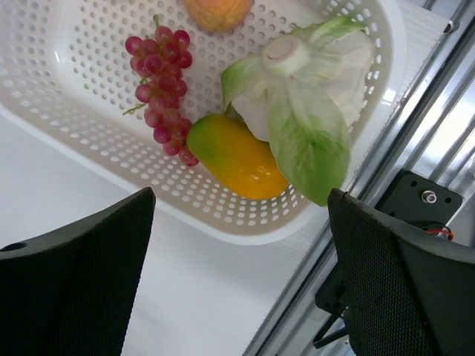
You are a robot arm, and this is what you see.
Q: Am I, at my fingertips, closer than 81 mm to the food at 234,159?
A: No.
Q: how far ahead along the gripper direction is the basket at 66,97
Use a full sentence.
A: The basket at 66,97 lies ahead of the gripper tips, along the gripper axis, by 186 mm.
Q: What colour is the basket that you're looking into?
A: The basket is white.
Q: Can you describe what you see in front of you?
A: I see a basket with holes in it on a pale surface, holding a bunch of grapes, a mango-like fruit, a leafy vegetable and a round fruit, with metal rails and dark equipment off to the right and my two dark gripper fingers at the bottom.
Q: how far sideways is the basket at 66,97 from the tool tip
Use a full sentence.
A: The off-center distance of the basket at 66,97 from the gripper centerline is 203 mm to the left.
